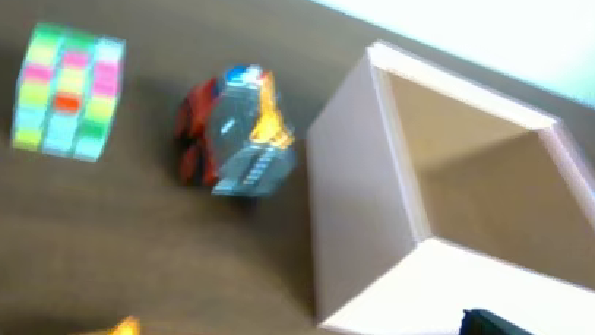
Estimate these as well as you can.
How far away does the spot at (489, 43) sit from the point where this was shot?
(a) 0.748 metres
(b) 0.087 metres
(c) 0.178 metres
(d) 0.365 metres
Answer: (a)
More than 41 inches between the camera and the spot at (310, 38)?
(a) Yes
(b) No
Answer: (b)
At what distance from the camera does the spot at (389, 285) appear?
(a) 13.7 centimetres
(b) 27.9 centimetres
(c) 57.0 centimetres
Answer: (b)
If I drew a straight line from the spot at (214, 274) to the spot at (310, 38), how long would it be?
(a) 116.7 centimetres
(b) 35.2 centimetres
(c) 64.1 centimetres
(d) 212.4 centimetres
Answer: (b)
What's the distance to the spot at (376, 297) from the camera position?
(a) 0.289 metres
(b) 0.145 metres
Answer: (a)
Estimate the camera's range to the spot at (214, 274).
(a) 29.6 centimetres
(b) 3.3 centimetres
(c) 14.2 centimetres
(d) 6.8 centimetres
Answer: (a)
